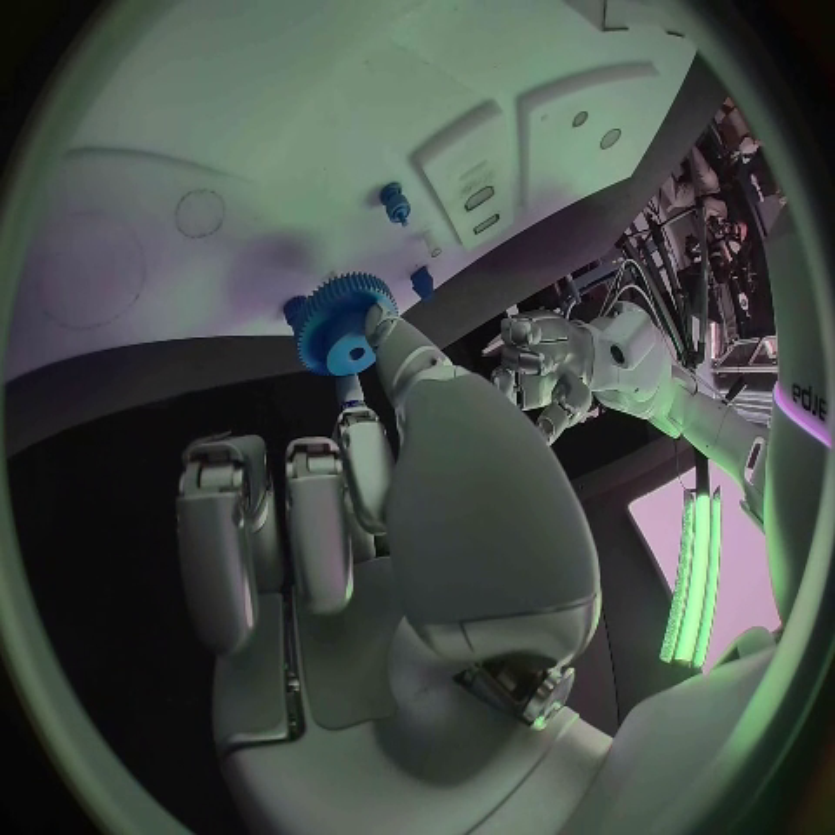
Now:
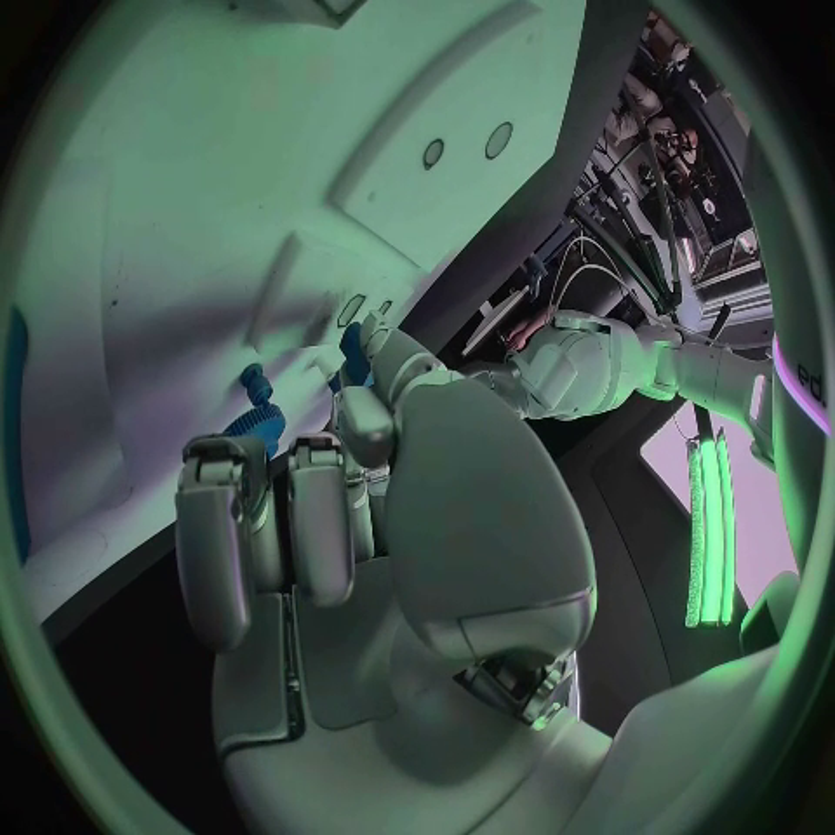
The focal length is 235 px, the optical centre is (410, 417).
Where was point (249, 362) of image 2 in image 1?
[399, 183]
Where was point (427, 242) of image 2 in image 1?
[542, 186]
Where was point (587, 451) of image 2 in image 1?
[577, 490]
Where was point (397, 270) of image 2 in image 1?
[514, 196]
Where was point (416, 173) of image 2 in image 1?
[567, 126]
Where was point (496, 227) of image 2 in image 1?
[573, 216]
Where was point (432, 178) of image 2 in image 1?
[571, 137]
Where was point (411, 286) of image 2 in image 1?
[512, 220]
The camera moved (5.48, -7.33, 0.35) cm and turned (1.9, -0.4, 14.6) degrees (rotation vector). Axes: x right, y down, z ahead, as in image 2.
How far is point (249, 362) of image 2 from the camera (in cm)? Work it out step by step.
Match in image 1: (399, 183)
Lens distortion: too large to triangulate
Depth by eye ≈ 10.7 cm
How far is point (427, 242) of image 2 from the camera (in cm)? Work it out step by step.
Match in image 1: (542, 186)
Lens distortion: too large to triangulate
Depth by eye ≈ 13.5 cm
